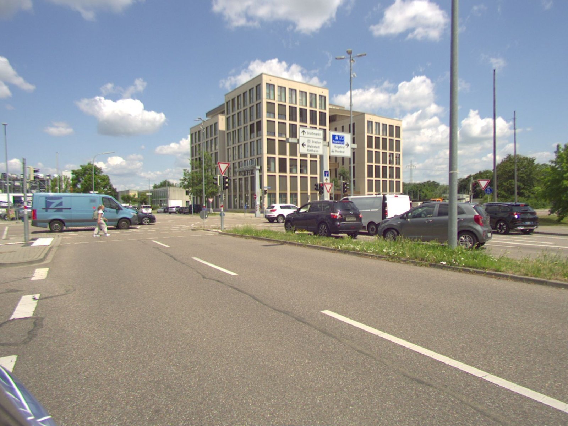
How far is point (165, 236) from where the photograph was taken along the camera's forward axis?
1984 cm

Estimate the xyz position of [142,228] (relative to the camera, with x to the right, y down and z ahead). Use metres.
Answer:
(-11.19, 1.17, 28.60)

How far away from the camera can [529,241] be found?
50.5ft

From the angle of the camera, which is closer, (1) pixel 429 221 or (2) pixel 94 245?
(1) pixel 429 221

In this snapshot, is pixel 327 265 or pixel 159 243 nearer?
pixel 327 265

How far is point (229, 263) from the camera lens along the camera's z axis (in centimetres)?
926

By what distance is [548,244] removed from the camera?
14005 millimetres

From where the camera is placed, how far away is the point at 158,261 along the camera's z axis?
32.4ft

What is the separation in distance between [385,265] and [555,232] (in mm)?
16278

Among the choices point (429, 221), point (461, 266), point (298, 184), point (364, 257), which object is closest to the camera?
point (461, 266)

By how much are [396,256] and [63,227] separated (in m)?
20.7

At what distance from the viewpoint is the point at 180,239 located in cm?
1803

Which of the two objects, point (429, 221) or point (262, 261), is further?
point (429, 221)

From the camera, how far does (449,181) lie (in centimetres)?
788

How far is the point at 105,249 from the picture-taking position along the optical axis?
521 inches

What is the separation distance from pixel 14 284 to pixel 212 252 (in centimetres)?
530

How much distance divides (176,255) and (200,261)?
171 centimetres

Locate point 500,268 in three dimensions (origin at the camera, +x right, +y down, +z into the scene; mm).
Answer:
(3982, 998, 6392)

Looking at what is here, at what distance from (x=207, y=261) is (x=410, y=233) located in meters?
6.60

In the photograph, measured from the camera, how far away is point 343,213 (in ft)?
47.4

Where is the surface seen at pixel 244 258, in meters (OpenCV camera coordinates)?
(-1.12, 1.25, 10.12)

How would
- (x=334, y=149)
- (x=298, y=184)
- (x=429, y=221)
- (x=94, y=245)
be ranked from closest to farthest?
1. (x=429, y=221)
2. (x=94, y=245)
3. (x=334, y=149)
4. (x=298, y=184)

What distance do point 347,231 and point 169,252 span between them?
6.79 meters
